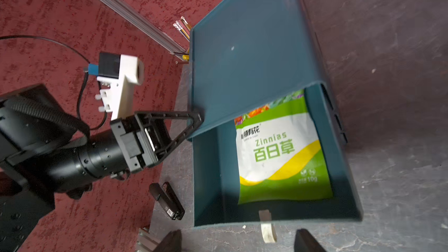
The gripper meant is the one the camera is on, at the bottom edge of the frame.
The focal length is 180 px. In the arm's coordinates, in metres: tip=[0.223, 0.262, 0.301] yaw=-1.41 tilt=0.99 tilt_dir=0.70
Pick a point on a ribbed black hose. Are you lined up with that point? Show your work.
Ribbed black hose: at (45, 112)
Spot straight below the gripper: (337, 217)
Gap right in the image ≈ -0.207 m
Gap up in the image ≈ 0.105 m
Image right, in the arm's axes = (cos(yaw), sin(yaw)) = (cos(-1.41), sin(-1.41)) = (0.160, -0.987)
Image up, in the arm's axes = (-sin(yaw), cos(yaw)) = (0.987, 0.160)
Move = gap right · image right + gap up · image up = -0.207 · (0.160, -0.987) + 0.105 · (0.987, 0.160) = (0.071, 0.221) m
New position = tip + move = (0.223, 0.262) + (0.071, 0.221) = (0.294, 0.483) m
Length of the move = √(0.071² + 0.221²) = 0.232 m
Lined up (within 0.02 m)? 0.232 ≥ 0.02, so no
